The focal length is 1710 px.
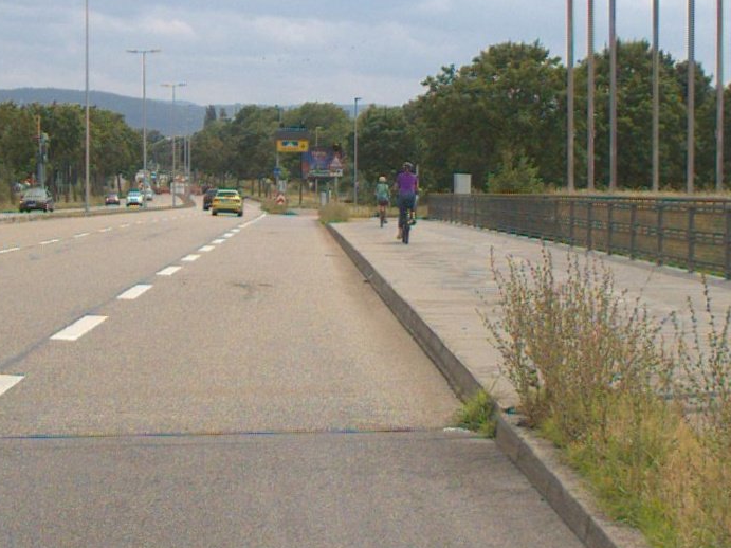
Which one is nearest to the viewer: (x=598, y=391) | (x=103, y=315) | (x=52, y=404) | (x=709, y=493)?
(x=709, y=493)

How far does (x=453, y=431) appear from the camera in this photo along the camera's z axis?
10.9 m

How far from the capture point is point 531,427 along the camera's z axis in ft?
32.4

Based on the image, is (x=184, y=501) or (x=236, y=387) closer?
(x=184, y=501)

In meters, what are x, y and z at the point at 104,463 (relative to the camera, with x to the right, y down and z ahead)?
(-1.38, 0.96, 9.05)

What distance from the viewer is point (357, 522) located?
7.75 meters

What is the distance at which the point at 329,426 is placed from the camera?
1065cm

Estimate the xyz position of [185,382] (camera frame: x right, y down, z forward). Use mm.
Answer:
(-1337, 771, 12736)

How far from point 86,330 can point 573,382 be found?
27.4ft

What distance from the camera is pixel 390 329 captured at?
1821 centimetres

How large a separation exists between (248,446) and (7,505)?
2300mm

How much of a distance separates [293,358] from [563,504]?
6.72 meters

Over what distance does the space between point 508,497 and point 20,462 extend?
2475 millimetres

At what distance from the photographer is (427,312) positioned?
17814mm

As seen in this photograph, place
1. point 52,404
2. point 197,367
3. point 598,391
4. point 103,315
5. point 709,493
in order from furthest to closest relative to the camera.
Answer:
1. point 103,315
2. point 197,367
3. point 52,404
4. point 598,391
5. point 709,493

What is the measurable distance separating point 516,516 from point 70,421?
3370mm

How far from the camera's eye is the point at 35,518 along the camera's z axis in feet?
24.7

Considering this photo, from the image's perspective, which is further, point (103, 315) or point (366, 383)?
point (103, 315)

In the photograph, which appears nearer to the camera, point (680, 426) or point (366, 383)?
point (680, 426)

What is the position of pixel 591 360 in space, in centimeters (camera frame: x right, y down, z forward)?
(112, 40, 881)

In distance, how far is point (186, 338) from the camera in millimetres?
16293

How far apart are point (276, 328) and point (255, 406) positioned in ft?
20.8

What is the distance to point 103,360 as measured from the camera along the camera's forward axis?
554 inches
